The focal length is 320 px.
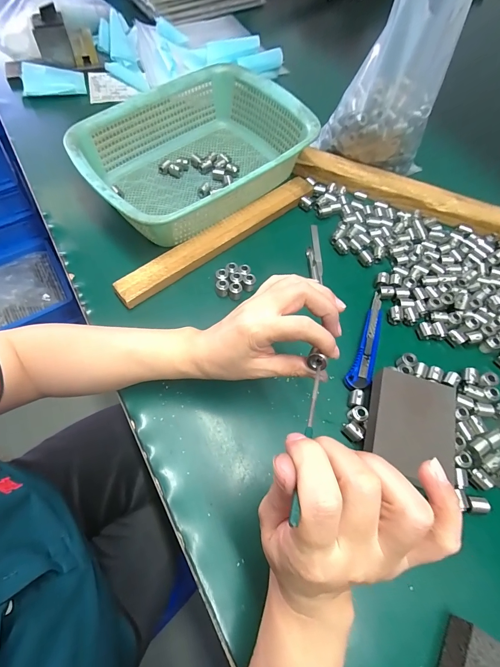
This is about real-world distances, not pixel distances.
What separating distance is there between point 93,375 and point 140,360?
0.173 feet

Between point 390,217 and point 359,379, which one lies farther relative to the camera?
point 390,217

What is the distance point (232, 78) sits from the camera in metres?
0.497

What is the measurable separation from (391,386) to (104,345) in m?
0.280

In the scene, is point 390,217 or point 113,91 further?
point 113,91

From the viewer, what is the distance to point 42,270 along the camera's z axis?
1.040 m

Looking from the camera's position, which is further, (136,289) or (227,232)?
(227,232)

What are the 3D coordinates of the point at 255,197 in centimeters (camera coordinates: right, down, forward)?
(0.4, -19.0, 46.4)

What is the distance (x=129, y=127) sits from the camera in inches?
18.02

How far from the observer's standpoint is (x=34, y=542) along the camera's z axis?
8.12 inches

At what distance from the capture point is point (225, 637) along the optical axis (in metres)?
0.236

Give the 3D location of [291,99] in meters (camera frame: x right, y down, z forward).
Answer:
(0.052, -0.319, 0.465)

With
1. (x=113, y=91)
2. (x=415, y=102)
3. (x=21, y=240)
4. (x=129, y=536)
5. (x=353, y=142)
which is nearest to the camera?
(x=129, y=536)

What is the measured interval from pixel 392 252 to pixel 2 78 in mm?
758

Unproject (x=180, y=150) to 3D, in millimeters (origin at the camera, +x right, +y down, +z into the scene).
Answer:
(-117, -291, 520)

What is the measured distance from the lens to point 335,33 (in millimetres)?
898

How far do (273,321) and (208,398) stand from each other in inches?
5.42

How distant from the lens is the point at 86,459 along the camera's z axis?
365mm

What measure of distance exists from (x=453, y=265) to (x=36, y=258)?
1.208m

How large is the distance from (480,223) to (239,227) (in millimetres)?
331

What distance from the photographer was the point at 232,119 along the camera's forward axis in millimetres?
536

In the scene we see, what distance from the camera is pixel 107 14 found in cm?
65.3

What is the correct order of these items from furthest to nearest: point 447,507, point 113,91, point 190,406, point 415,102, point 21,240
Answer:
point 21,240, point 113,91, point 415,102, point 190,406, point 447,507
